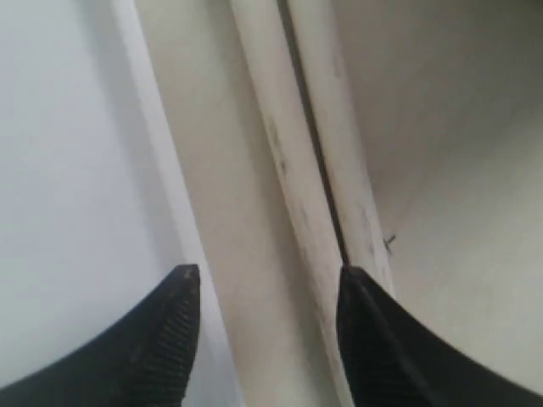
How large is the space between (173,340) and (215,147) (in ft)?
0.251

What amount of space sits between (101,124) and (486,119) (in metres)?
0.139

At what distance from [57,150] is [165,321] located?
0.089 metres

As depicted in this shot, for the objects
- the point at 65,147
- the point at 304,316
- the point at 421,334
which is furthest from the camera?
the point at 304,316

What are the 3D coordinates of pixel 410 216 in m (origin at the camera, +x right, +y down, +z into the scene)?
(0.054, 0.012, 0.162)

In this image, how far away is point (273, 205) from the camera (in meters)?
0.156

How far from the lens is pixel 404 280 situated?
167 millimetres

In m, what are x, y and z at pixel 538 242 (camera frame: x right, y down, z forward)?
(0.108, 0.023, 0.169)

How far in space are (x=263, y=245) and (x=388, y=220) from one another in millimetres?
49

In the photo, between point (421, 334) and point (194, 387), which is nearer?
point (421, 334)

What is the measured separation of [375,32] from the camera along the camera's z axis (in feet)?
0.483

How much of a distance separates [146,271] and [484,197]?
0.132m

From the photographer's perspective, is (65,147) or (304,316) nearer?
(65,147)

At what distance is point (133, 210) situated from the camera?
5.96 inches

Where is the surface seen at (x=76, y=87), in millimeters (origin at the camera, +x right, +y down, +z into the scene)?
(-65, -33, 142)

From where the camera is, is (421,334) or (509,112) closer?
(421,334)

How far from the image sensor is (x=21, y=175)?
146mm

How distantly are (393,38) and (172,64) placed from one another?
77mm

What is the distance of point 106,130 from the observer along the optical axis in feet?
0.476

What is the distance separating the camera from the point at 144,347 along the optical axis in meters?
0.075

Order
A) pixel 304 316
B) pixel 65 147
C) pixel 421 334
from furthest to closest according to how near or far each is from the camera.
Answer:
pixel 304 316 → pixel 65 147 → pixel 421 334

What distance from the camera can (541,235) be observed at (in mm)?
169

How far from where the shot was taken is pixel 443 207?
163 millimetres
